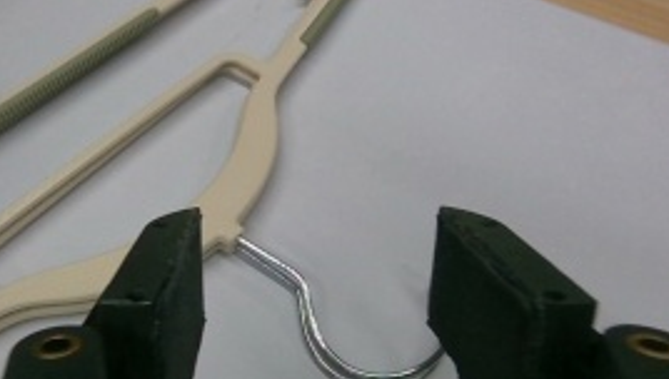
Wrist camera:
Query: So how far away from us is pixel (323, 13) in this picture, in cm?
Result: about 28.2 centimetres
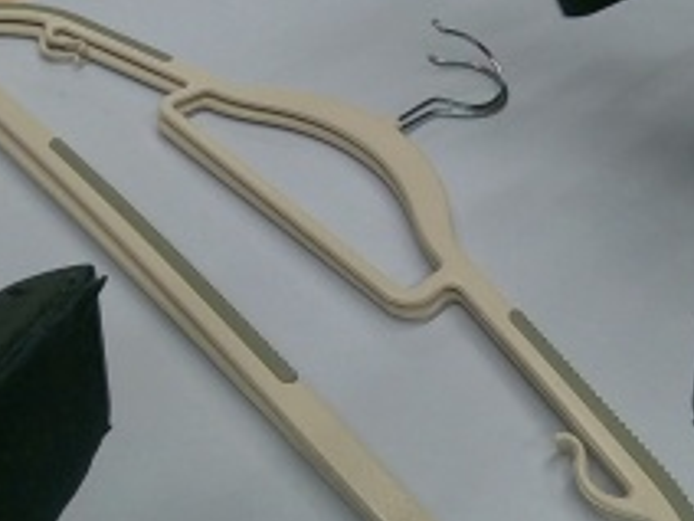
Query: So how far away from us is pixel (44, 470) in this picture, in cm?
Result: about 7.9 centimetres
